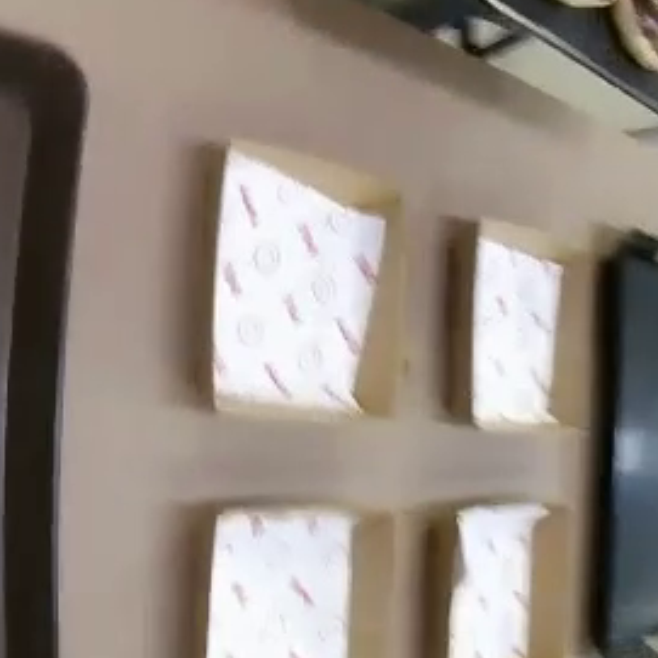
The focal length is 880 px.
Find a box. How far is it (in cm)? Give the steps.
Position in the image: (309, 229)
Opposite edges: (303, 416), (308, 156)
Size in pixels = √((308 - 303)² + (416 - 156)²) = 260 px
Actual size ≈ 15.5 cm
Distance from the camera = focal length · actual size / size in pixels = 880 · 15.5 / 260 = 52.5 cm
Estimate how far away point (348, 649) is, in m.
0.543
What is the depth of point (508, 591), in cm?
66.0
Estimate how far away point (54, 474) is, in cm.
37.6
